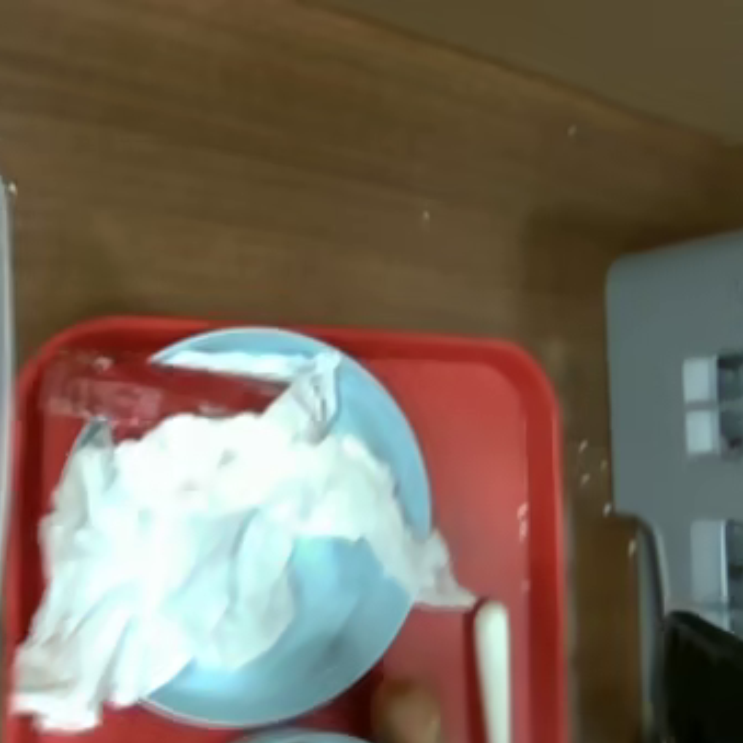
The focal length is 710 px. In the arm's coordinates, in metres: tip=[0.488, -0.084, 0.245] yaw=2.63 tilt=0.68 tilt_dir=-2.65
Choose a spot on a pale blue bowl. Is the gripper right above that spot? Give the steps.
Pale blue bowl: pixel (353, 606)
Going straight down, the gripper lands at: (99, 524)
Error right in the image ≈ 0.131 m
Error up in the image ≈ -0.046 m
Image right, in the arm's axes = (cos(yaw), sin(yaw)) = (cos(2.63), sin(2.63)) = (-0.872, 0.490)
Image up, in the arm's axes = (-sin(yaw), cos(yaw)) = (-0.490, -0.872)
Move = error right · image right + error up · image up = 0.131 · (-0.872, 0.490) + (-0.046) · (-0.490, -0.872) = (-0.092, 0.104) m
Goal = tip + move = (0.488, -0.084) + (-0.092, 0.104) = (0.396, 0.020) m
Length of the move = √((-0.092)² + 0.104²) = 0.139 m
Lined up (within 0.02 m)? 0.139 ≥ 0.02, so no
